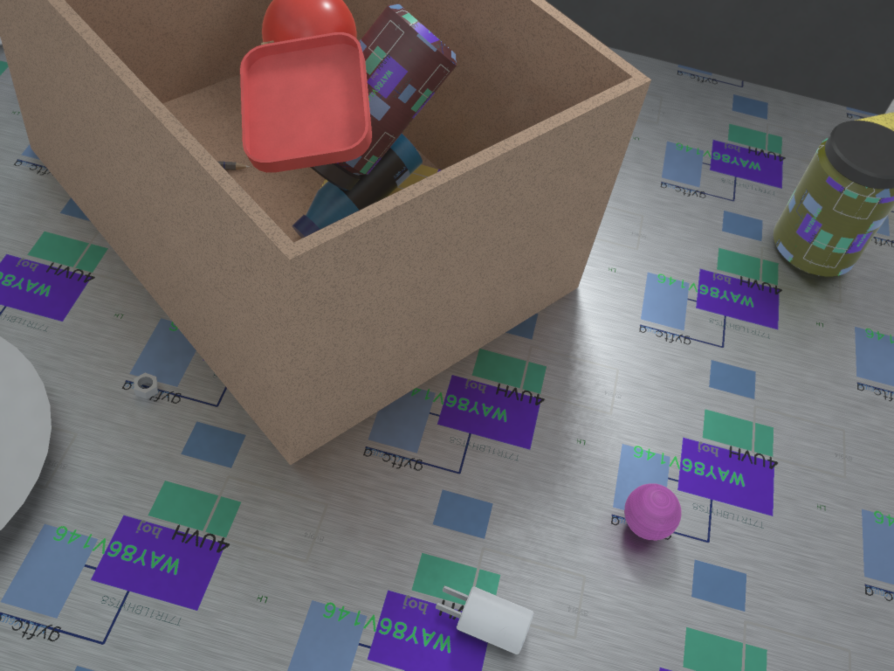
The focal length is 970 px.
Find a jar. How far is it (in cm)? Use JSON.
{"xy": [839, 200], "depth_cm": 81.7}
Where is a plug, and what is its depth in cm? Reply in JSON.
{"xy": [491, 619], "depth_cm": 62.1}
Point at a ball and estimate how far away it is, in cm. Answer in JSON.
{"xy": [652, 511], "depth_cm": 67.2}
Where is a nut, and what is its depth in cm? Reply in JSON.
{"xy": [146, 380], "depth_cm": 72.5}
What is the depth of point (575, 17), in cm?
138.2
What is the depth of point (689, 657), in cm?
64.9
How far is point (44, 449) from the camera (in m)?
0.662
